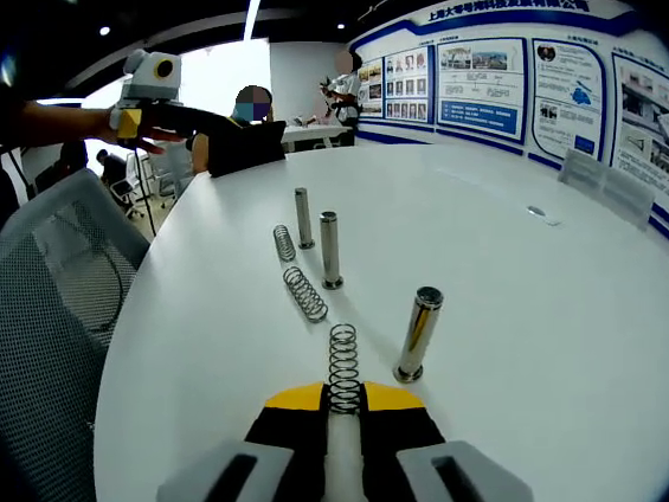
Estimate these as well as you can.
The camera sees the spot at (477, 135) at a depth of 204 centimetres.
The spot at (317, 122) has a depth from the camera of 280 centimetres.
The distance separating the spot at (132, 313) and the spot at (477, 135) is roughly 277 centimetres.
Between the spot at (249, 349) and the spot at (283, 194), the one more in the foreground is the spot at (249, 349).
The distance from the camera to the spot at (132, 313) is 17 centimetres.
